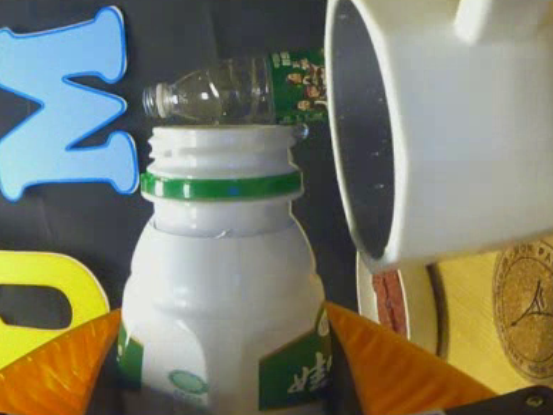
How far off is the white juice bottle at (219, 304) from whoever took this picture? A rough figure will do. about 103 millimeters
From the camera's point of view, is the round cork coaster at (546, 306) or the surface at (297, 320) farther away? the round cork coaster at (546, 306)
Pick the farther one: the surface at (60, 269) or the surface at (61, 365). the surface at (60, 269)
